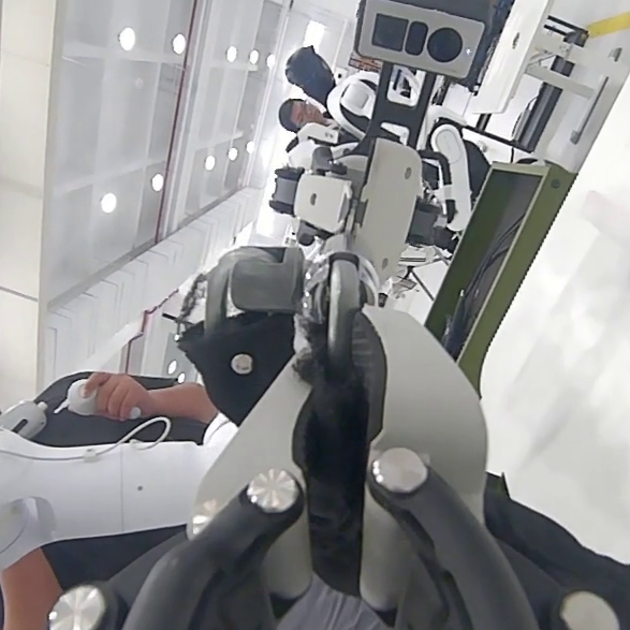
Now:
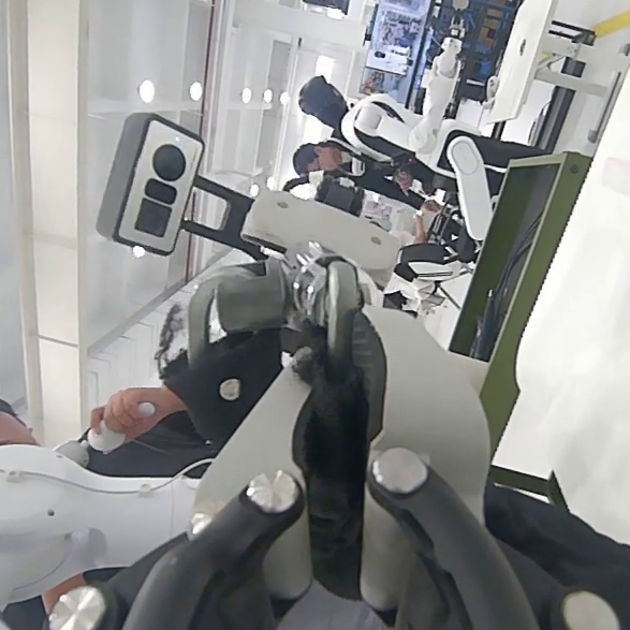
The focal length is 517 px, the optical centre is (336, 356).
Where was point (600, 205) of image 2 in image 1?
[578, 235]
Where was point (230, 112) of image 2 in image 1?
[213, 69]
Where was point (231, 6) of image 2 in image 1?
out of view
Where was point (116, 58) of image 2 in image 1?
[97, 1]
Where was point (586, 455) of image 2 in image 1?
[540, 478]
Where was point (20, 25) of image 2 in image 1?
out of view
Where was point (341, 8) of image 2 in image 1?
out of view
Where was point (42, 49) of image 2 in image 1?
out of view
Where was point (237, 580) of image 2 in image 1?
on the gripper
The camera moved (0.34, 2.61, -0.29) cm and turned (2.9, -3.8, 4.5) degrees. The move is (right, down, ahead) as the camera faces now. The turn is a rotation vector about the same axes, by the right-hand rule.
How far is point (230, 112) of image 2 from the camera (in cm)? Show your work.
Match in image 1: (213, 69)
Lens distortion: small
Without the rotation = (213, 69) rotated by (-2.9, 3.8, -4.5) degrees = (231, 115)
Shift in y = 115 − 112 = 3 px, too small to triangulate
Depth by eye ≈ 575.7 cm
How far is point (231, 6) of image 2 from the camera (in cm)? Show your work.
Match in image 1: out of view, so can't triangulate
Depth by eye ≈ 534.3 cm
